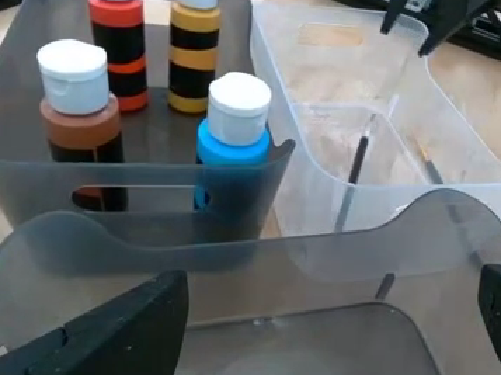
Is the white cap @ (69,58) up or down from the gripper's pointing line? Up
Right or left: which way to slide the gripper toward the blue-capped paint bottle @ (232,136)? Left
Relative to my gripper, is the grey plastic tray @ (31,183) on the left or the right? Left
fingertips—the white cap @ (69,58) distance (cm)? 15.9 cm
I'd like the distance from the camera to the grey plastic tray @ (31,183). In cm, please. 19.2 cm
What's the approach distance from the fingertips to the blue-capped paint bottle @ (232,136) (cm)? 10.8 cm
